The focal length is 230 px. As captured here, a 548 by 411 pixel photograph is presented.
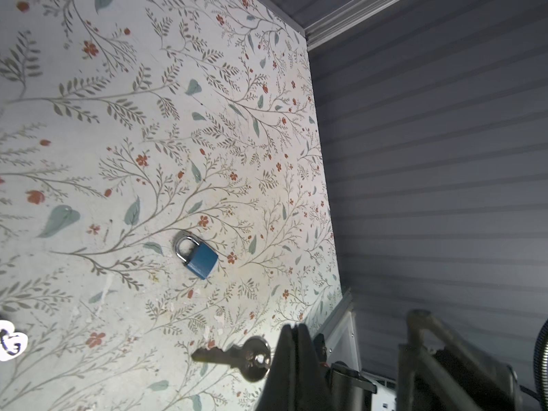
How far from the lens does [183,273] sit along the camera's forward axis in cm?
31.8

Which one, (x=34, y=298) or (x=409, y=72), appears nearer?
(x=34, y=298)

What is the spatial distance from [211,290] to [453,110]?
61.2 centimetres

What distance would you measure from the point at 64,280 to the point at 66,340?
0.169ft

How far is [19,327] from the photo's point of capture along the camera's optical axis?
209mm

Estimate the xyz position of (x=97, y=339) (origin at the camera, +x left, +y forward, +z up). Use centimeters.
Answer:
(17.5, 24.6, -12.5)

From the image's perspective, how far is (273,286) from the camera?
451 millimetres

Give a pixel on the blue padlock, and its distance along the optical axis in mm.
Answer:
(201, 261), 321 mm

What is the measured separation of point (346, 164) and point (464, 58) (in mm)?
337

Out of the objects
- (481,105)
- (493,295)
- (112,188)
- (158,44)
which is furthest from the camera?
(493,295)

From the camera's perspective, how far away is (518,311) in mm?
470

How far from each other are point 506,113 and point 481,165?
0.340ft

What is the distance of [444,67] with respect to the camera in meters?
0.493

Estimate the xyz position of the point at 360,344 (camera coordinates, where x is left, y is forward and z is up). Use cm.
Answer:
(-28.6, 73.1, -42.5)

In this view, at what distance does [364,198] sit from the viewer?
649 mm

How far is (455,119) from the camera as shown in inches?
19.43

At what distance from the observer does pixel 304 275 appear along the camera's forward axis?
0.536 metres

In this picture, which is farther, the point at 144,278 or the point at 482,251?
the point at 482,251
